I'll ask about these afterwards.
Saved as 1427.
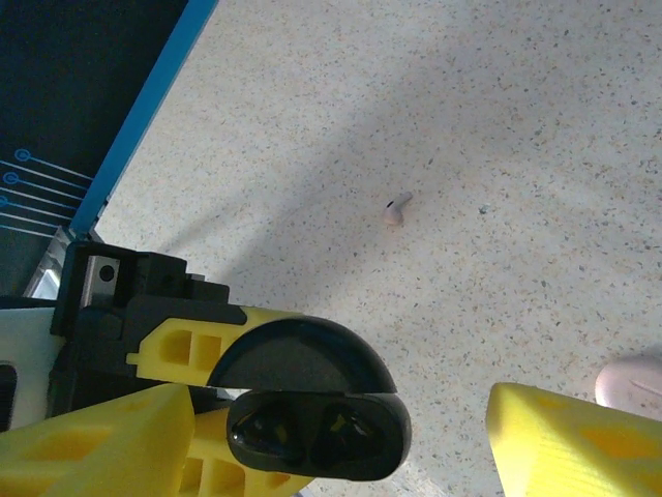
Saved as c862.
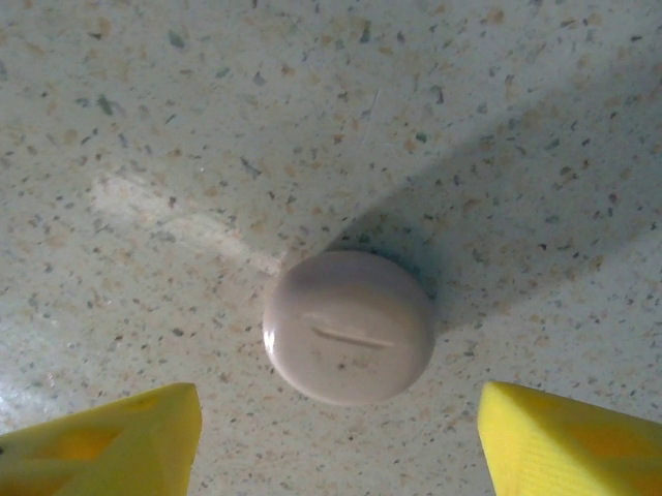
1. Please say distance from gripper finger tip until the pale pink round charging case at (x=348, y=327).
20mm.
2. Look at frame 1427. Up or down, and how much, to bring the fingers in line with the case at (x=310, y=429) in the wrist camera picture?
Down by 10mm.
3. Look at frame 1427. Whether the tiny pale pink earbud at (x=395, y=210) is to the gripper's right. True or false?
True.
